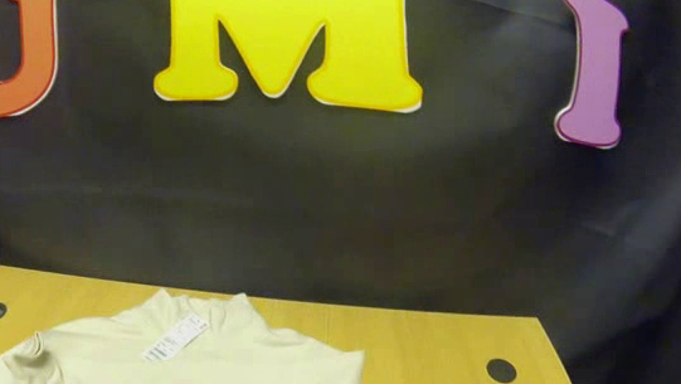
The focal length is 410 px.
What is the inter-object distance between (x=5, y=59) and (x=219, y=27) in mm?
340

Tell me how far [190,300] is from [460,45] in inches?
23.39

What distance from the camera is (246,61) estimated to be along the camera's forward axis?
0.498 metres

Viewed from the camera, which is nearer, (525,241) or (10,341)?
(10,341)

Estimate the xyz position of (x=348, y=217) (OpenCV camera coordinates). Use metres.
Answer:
(0.012, 0.041, 0.603)

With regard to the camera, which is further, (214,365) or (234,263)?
(234,263)

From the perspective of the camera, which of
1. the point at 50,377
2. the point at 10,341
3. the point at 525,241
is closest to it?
the point at 50,377

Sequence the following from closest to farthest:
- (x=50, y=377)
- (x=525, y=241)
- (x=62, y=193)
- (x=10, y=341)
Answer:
(x=50, y=377) < (x=10, y=341) < (x=62, y=193) < (x=525, y=241)

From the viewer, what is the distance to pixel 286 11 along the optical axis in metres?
0.477

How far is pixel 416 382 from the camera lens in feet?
1.664

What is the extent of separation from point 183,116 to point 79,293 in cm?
38.8

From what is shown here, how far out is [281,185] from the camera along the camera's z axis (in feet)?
1.883

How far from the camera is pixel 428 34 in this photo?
1.644 feet

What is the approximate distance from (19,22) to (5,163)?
0.280 meters

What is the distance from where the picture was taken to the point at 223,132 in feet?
1.755

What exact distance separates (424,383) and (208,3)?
64.4 centimetres

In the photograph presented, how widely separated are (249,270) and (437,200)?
1.061 feet

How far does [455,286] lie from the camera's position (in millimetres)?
677

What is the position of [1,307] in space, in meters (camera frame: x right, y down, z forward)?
(-0.558, 0.205, 0.471)

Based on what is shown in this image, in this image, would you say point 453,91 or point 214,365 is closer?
point 214,365

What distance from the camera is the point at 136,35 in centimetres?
46.5

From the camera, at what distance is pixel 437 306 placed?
0.694 m

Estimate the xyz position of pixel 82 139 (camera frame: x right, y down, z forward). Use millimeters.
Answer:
(-370, -107, 509)
